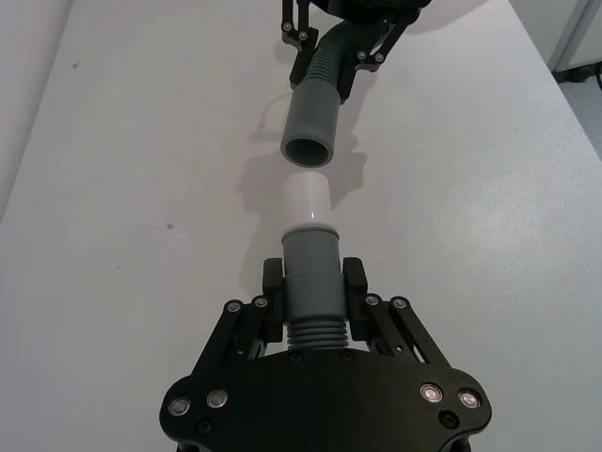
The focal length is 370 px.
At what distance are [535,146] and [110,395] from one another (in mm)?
361

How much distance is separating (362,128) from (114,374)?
10.89 inches

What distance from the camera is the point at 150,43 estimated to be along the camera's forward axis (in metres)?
0.469

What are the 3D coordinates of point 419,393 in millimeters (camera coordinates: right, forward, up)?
(31, 98, -46)

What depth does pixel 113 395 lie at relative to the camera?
267 mm

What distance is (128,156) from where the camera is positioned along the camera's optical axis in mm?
386

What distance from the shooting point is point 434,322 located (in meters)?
0.231

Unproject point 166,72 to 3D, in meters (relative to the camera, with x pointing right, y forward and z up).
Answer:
(-0.161, 0.434, 0.173)

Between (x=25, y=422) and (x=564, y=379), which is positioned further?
(x=25, y=422)

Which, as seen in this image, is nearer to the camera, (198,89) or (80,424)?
(80,424)

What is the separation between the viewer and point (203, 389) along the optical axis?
10.1cm

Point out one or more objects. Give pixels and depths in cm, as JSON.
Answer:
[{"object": "worktop", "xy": [142, 142], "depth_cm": 39.0}]

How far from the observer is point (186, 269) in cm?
30.3

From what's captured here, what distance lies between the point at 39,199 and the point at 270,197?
0.265 metres

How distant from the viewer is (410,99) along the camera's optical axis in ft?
1.051

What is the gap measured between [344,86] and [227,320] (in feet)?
0.556

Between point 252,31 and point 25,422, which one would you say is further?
point 252,31

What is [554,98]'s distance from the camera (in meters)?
0.285
